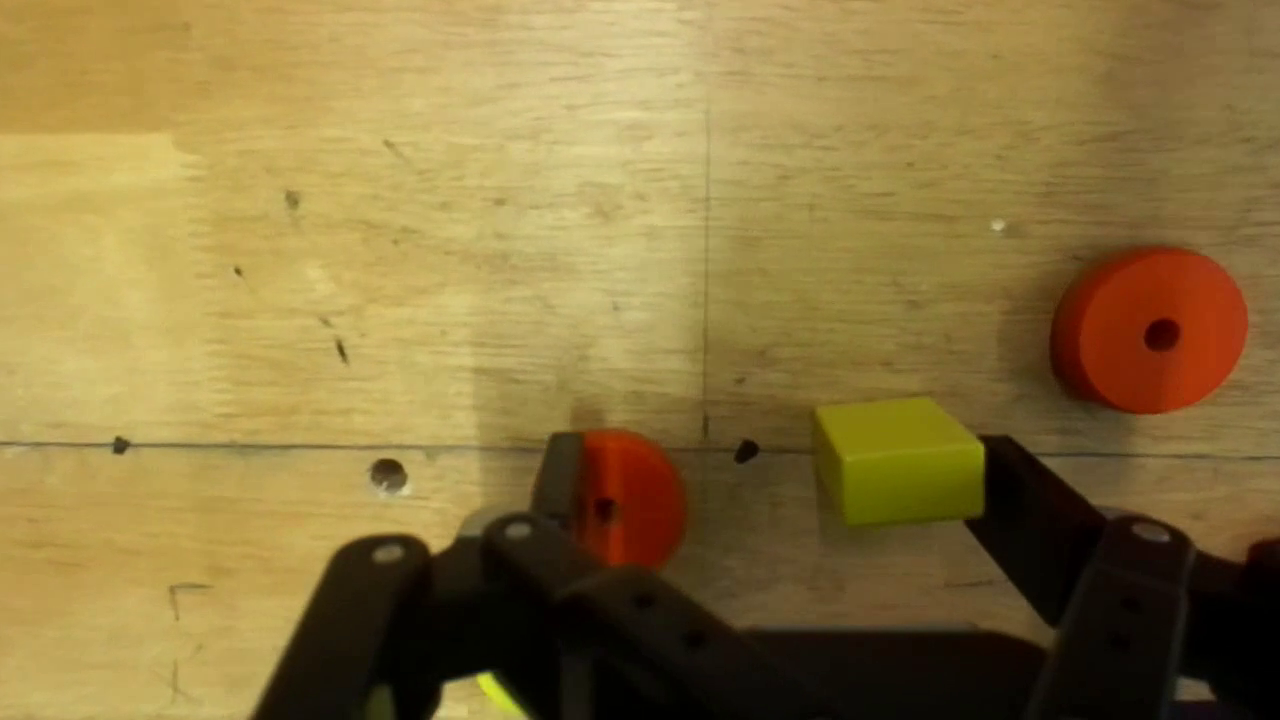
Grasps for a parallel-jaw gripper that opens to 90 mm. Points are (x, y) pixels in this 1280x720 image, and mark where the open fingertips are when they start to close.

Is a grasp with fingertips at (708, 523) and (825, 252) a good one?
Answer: No

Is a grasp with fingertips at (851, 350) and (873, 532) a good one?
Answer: Yes

